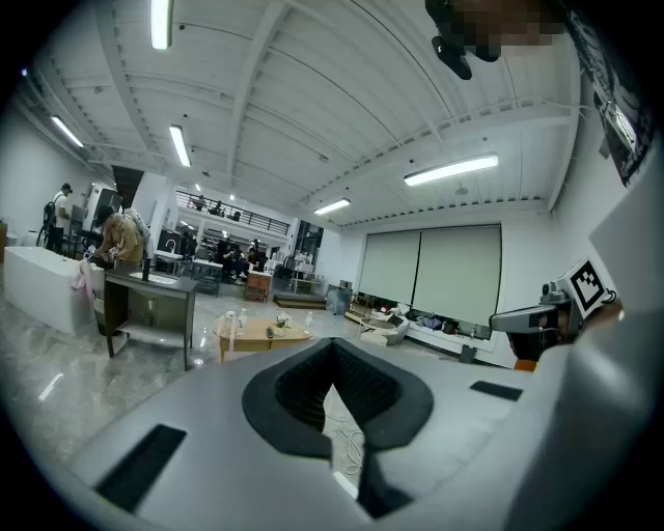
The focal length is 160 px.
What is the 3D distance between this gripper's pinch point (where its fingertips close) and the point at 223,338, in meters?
1.386

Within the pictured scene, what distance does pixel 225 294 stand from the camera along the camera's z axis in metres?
3.660

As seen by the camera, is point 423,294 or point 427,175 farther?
point 423,294

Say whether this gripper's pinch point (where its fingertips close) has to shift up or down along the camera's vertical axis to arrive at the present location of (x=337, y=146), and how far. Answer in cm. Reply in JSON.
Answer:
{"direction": "up", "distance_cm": 172.0}

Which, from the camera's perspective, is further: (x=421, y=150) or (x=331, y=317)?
(x=331, y=317)

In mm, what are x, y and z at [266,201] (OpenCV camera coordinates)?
(-1824, -1764, 4143)

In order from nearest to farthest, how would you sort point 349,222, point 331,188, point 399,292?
point 331,188 → point 399,292 → point 349,222

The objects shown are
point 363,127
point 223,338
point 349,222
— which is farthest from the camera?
point 349,222

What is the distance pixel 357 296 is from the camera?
4609mm

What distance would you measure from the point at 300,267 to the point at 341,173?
11.286 ft

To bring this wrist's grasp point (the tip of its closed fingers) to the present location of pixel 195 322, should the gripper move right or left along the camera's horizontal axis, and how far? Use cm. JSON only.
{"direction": "left", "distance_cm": 203.1}

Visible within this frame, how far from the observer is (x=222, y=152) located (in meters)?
2.227

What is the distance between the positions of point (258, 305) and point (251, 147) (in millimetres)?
3365

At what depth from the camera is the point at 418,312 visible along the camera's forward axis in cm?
330.5

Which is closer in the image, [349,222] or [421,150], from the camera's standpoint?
[421,150]

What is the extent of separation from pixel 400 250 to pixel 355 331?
2.352 meters

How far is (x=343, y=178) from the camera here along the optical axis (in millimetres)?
2640

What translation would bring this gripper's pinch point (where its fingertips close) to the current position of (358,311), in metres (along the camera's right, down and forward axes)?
(0.794, 1.313, 4.139)

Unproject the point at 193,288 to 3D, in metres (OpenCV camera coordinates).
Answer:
(-1.232, 0.233, 1.145)

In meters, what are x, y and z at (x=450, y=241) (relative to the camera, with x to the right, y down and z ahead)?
(2.686, -0.490, 2.963)

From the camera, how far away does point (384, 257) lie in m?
4.285

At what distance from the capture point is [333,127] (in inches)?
62.58

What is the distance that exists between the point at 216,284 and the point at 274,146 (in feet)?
11.275

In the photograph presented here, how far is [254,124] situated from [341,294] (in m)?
4.207

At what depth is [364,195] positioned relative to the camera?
3206mm

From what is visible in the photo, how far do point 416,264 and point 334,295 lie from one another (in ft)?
7.698

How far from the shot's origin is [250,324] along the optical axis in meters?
1.434
